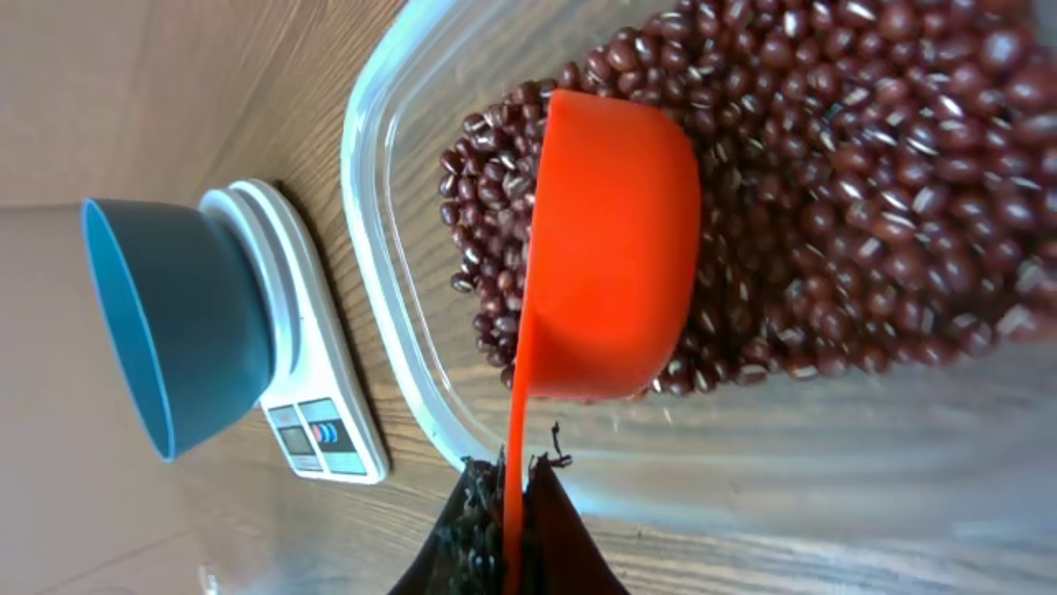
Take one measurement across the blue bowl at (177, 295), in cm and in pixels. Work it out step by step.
Actual size: about 13.7 cm
Opposite edges: (148, 204), (223, 428)
Apparent size = sqrt((223 - 148)^2 + (428 - 204)^2) = 236 px
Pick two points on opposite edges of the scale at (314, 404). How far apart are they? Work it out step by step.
Actual size: about 21.5 cm
Opposite edges: (236, 181), (340, 481)
Apparent size = sqrt((340 - 236)^2 + (481 - 181)^2) = 318 px
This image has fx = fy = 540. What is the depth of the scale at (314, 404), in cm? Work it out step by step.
Depth = focal length * actual size / apparent size = 540 * 21.5 / 318 = 36.5 cm
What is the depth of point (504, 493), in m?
0.08
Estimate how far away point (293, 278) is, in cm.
32.7
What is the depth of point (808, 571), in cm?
15.9
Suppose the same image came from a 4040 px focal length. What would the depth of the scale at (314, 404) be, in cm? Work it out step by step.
Depth = focal length * actual size / apparent size = 4040 * 21.5 / 318 = 273.1 cm
